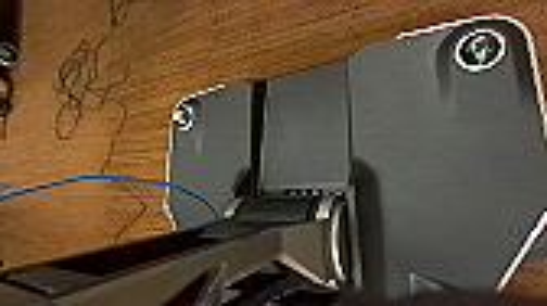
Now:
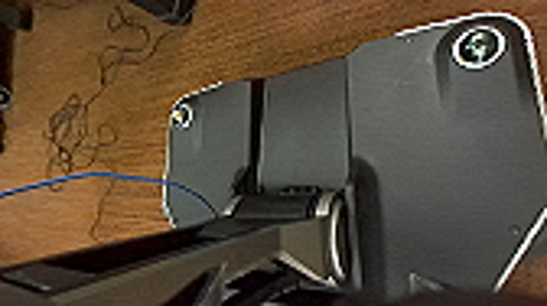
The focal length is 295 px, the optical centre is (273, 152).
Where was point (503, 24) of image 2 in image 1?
[504, 27]
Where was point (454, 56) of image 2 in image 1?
[455, 60]
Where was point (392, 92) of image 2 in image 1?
[392, 95]
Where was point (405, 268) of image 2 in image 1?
[405, 269]
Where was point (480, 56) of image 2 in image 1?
[480, 60]
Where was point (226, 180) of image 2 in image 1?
[227, 183]
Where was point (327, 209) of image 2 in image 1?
[327, 213]
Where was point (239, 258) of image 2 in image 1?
[239, 260]
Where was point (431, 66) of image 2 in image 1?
[432, 69]
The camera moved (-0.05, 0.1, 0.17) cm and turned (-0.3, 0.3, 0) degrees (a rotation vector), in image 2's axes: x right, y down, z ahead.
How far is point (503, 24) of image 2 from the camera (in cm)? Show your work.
Same point in image 1: (504, 27)
Lens distortion: small
With the camera's turn undone = (504, 27) rotated by (0.3, -0.3, 0) degrees = (502, 26)
Disparity in y = 26 − 24 = 2 px, too small to triangulate
Depth ≈ 37.6 cm
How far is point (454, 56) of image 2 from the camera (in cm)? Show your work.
Same point in image 1: (455, 60)
Lens distortion: small
With the camera's turn undone = (455, 60) rotated by (0.3, -0.3, 0) degrees = (453, 59)
Disparity in y = 59 − 56 = 3 px, too small to triangulate
Depth ≈ 39.6 cm
